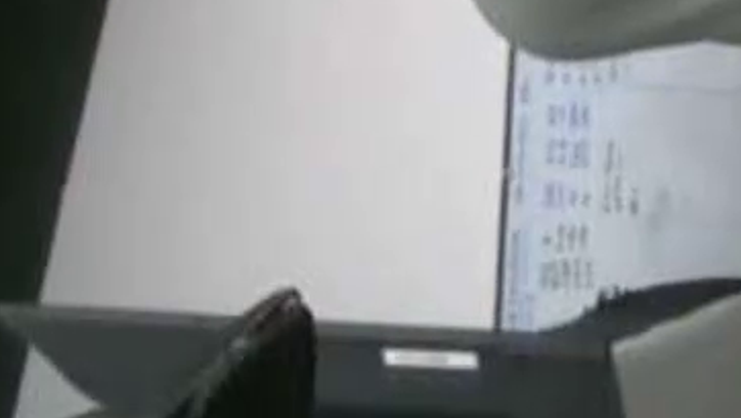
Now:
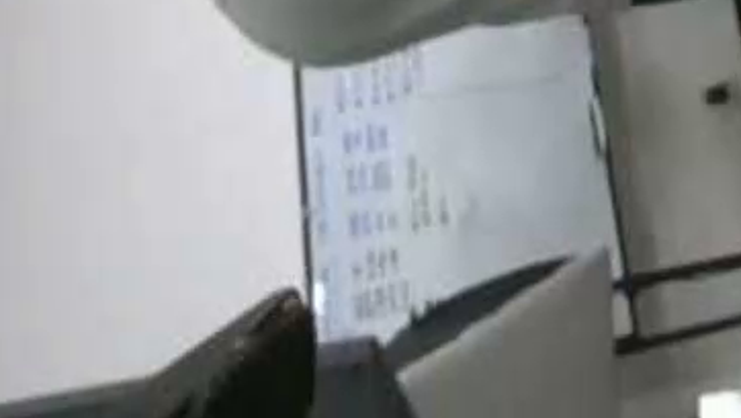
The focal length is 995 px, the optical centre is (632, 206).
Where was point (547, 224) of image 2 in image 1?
[734, 236]
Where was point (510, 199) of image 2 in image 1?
[700, 204]
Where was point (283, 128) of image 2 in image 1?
[494, 92]
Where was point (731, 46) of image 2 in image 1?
out of view
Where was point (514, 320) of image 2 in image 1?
[701, 330]
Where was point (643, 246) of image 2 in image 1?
out of view
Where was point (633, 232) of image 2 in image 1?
out of view
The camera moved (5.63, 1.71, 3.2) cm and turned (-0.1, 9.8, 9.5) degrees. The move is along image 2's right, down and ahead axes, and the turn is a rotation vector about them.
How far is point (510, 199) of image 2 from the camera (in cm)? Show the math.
Same point in image 1: (700, 204)
Lens distortion: small
Corrected for the turn = (700, 204) rotated by (0.1, -9.8, -9.5) degrees = (529, 205)
Disparity in x = 529 - 510 = 19 px
Pixels from centre = 529 - 632 = -103 px
Depth = (focal length * move right - pixels from centre * move ahead) / disparity = (995 * 5.63 - (-103) * 3.2) / 19 = (5601.85 - (-329.6)) / 19 = 5931.45 / 19 = 312.2 cm
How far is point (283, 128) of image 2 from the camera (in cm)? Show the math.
Same point in image 1: (494, 92)
Lens distortion: small, but non-square pixels can throw off triangulation
Estimated depth ≈ 328.4 cm
